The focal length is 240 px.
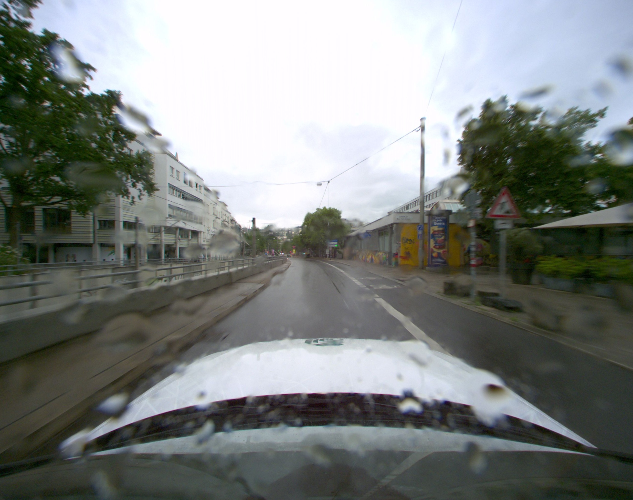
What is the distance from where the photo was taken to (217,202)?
76.1 metres

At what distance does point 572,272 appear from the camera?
802cm

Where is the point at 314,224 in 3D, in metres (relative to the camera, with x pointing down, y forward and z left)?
(-5.96, 60.20, 1.58)

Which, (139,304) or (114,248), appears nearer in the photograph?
(139,304)

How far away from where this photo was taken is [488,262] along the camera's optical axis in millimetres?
20433

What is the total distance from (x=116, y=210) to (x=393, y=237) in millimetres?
33395

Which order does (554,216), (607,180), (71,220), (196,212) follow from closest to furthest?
1. (607,180)
2. (554,216)
3. (71,220)
4. (196,212)

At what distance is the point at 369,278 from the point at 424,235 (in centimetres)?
718

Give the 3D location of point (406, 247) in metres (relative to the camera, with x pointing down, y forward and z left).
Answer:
(-0.05, 20.20, -7.25)

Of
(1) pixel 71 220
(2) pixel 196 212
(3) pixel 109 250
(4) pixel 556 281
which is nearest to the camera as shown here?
(4) pixel 556 281

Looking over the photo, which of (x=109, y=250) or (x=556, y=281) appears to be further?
(x=109, y=250)

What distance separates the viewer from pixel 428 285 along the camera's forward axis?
32.0 feet

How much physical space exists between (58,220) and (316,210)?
46007mm

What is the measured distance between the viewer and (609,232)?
21.8 meters

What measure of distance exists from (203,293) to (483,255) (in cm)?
2194

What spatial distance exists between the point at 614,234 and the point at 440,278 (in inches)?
812

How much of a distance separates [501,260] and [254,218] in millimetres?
20573

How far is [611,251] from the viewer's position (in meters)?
20.3

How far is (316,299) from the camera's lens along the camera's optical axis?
744cm

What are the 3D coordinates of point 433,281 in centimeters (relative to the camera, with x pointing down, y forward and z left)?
(152, 1121, -531)

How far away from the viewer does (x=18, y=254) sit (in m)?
16.8

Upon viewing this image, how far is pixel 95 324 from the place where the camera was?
161 inches

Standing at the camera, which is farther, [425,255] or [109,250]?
[109,250]
